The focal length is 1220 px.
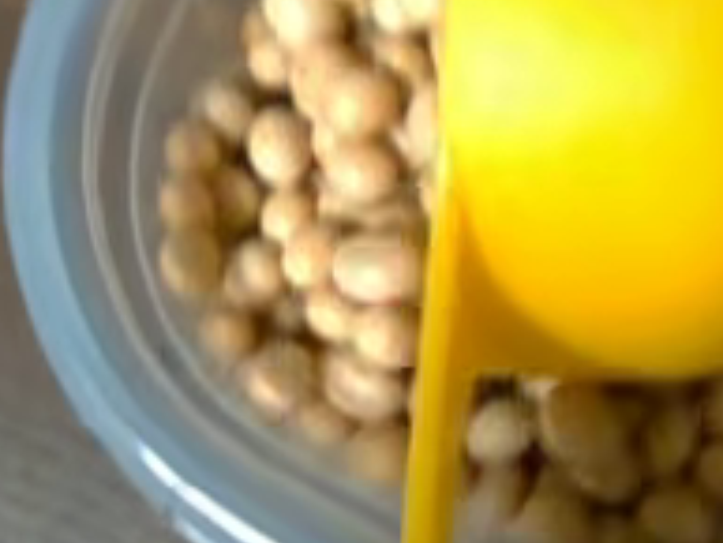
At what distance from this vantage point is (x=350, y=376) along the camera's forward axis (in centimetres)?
11.6

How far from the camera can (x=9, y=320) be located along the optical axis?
0.589 ft

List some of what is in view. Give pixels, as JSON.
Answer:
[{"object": "bright yellow scoop", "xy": [661, 50]}, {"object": "clear tub", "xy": [95, 271]}]

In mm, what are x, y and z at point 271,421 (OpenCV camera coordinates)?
(-8, 14, 111)

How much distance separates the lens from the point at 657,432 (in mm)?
118

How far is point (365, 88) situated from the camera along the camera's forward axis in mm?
121

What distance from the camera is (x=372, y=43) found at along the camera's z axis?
12.4cm

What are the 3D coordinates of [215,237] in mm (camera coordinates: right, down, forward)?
(-14, -3, 118)

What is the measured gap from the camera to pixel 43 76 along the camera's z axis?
0.105 metres

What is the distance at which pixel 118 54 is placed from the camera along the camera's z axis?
10.9 centimetres

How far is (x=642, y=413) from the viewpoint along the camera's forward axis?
11.9cm

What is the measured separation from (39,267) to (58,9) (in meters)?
0.022
